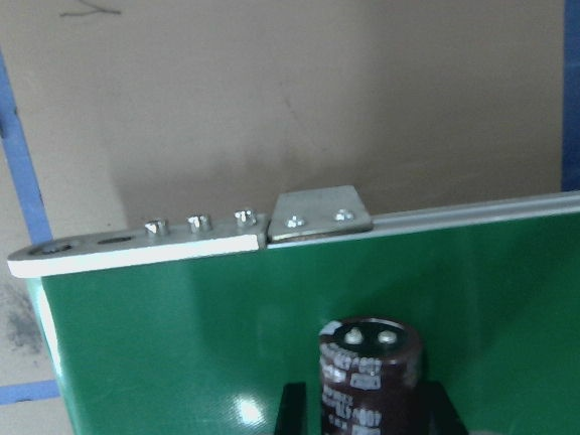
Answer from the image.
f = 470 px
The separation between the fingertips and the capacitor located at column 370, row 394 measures 33 mm.
